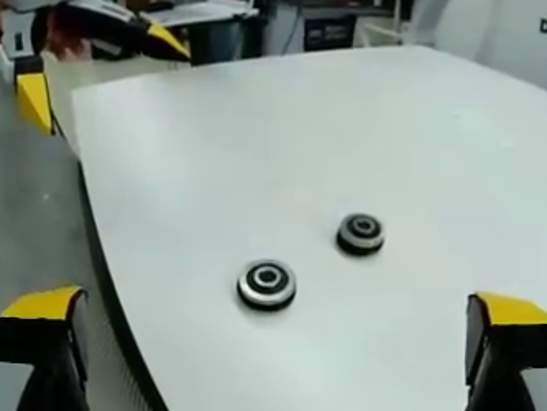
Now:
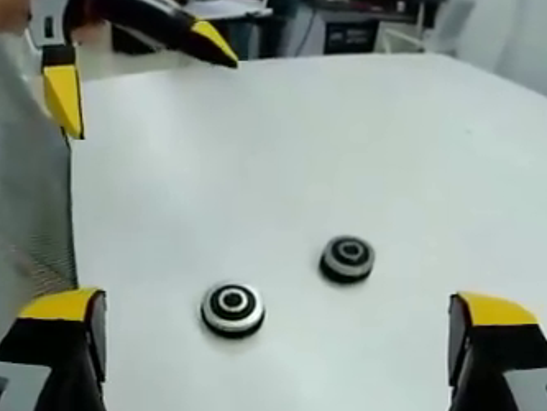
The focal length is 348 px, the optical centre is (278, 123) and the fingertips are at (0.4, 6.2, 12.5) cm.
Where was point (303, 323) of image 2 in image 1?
[327, 294]
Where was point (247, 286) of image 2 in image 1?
[279, 264]
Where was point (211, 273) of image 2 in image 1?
[242, 252]
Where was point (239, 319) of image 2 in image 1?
[273, 293]
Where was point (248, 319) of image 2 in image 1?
[282, 293]
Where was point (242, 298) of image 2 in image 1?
[275, 274]
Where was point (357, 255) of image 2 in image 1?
[369, 230]
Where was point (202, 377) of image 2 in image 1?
[247, 350]
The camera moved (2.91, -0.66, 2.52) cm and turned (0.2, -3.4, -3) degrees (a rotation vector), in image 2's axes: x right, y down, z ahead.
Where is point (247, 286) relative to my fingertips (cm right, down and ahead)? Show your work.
Same point in image 1: (279, 264)
Lens distortion: large, but it mostly cancels out here
Corrected for the turn = (279, 264) rotated by (-0.2, 3.4, 3) degrees = (292, 266)
Parallax in x = 292 − 247 = 45 px
Pixels from centre = 292 − 278 = 14 px
Depth = (focal length × move right − pixels from centre × move ahead) / parallax = (348 × 2.91 − 14 × 2.52) / 45 = (1012.68 − 35.28) / 45 = 977.4 / 45 = 21.7 cm
Right of the camera ≈ -2.1 cm
Down from the camera ≈ 11.1 cm
Offset = (right, down, depth) − fingertips = (-2.1, 11.1, 21.7) − (0.4, 6.2, 12.5) = (-2.5, 4.9, 9.2) cm
Between the fingers? no
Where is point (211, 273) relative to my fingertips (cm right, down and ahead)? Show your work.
Same point in image 1: (242, 252)
Lens distortion: large, but it mostly cancels out here
Corrected for the turn = (242, 252) rotated by (-0.2, 3.4, 3) degrees = (256, 251)
Parallax in x = 256 − 211 = 45 px
Pixels from centre = 256 − 278 = -22 px
Depth = (focal length × move right − pixels from centre × move ahead) / parallax = (348 × 2.91 − (-22) × 2.52) / 45 = (1012.68 − (-55.44)) / 45 = 1068.12 / 45 = 23.7 cm
Right of the camera ≈ -5.0 cm
Down from the camera ≈ 11.2 cm
Offset = (right, down, depth) − fingertips = (-5.0, 11.2, 23.7) − (0.4, 6.2, 12.5) = (-5.4, 5.0, 11.2) cm
Between the fingers? no
